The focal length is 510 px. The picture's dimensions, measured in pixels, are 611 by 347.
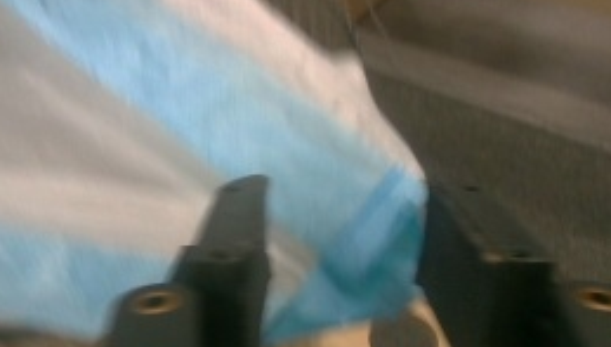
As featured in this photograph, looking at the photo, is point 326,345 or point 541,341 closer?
point 541,341

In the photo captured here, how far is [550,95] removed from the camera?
5.265ft

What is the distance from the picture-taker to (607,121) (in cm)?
151.8

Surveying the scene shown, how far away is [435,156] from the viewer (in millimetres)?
1412

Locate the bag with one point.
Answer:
(355, 237)

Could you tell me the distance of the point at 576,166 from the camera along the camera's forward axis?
1385 mm

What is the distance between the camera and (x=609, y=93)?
161.7cm

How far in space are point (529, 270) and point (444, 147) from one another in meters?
1.414

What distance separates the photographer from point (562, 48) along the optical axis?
1798 mm

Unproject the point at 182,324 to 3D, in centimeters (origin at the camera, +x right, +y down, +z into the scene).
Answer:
(-1.5, 1.8, 6.0)

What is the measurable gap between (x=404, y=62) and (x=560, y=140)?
1.813 feet

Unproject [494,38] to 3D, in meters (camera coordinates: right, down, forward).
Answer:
(0.672, -0.480, 1.837)

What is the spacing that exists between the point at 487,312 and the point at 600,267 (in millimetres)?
1272

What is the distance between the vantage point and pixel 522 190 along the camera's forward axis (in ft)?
4.351

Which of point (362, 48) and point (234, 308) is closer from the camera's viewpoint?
point (234, 308)

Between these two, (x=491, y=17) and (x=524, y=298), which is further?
(x=491, y=17)

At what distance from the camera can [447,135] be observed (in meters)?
1.474

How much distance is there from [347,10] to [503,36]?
56.8 cm
